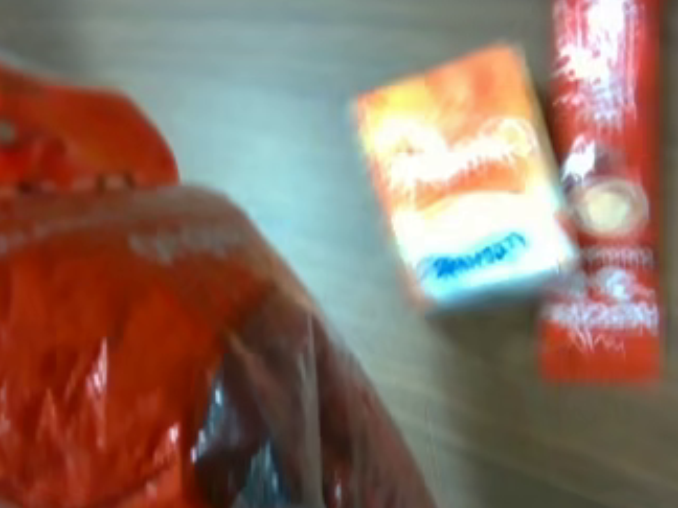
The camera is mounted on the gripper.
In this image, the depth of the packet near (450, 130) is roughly 20.4cm.
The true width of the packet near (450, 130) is 5.1cm.
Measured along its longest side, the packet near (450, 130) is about 7.3cm.
